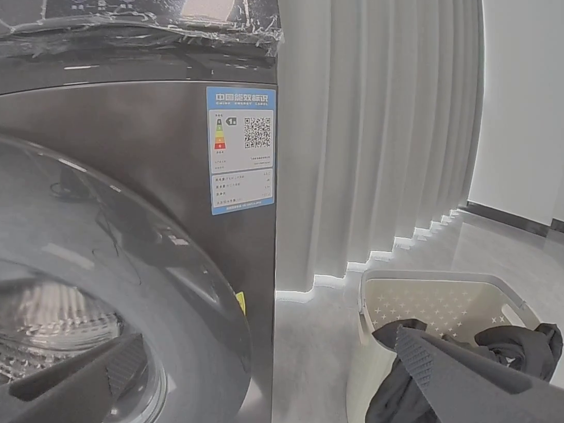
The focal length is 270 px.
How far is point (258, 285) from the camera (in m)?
0.289
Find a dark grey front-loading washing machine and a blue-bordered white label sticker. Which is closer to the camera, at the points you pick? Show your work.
Dark grey front-loading washing machine: pixel (25, 145), depth ≈ 12.3 cm
Blue-bordered white label sticker: pixel (238, 115), depth ≈ 22.2 cm
Depths: 12.3 < 22.2
Answer: dark grey front-loading washing machine
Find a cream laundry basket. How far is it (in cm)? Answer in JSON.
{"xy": [461, 305], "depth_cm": 56.1}
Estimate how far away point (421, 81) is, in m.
1.153
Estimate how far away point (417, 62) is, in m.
1.121
